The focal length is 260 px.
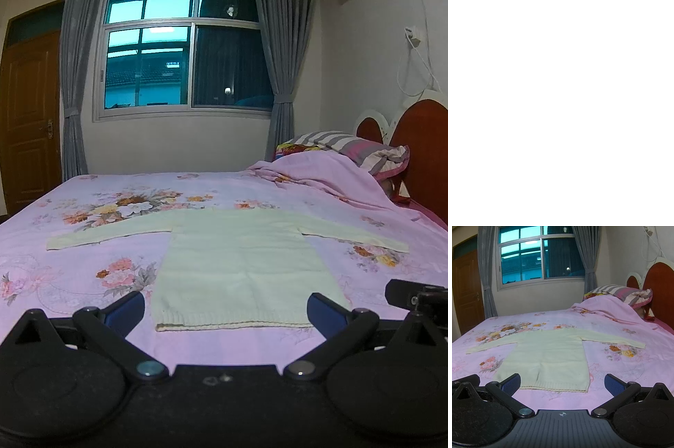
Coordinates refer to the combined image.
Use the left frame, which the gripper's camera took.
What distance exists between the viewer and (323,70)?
195.0 centimetres

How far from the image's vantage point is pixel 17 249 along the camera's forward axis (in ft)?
1.798

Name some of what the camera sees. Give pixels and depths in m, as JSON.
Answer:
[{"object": "pale knitted sweater", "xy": [240, 262], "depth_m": 0.544}, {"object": "bed", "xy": [26, 276], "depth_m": 0.446}]

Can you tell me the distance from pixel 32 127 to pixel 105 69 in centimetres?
84.3

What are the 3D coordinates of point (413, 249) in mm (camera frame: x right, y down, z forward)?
(591, 75, 637)

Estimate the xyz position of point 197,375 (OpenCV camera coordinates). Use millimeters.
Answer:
(-7, 38, 56)

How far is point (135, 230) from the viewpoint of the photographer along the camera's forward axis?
68.5 cm

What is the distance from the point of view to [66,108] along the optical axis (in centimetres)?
165.2

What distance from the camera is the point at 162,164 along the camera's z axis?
2.105 metres

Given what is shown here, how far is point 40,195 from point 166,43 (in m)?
1.778

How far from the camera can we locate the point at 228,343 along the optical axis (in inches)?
13.25

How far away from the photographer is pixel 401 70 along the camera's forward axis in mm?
1033

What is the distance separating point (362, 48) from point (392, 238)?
1.550 metres

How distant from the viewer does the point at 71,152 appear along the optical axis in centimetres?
179.1

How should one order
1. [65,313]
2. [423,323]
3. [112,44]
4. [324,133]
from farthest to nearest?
1. [112,44]
2. [324,133]
3. [65,313]
4. [423,323]

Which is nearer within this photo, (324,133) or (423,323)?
(423,323)

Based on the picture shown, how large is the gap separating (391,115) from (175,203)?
53.91 inches

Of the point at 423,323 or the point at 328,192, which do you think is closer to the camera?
the point at 423,323
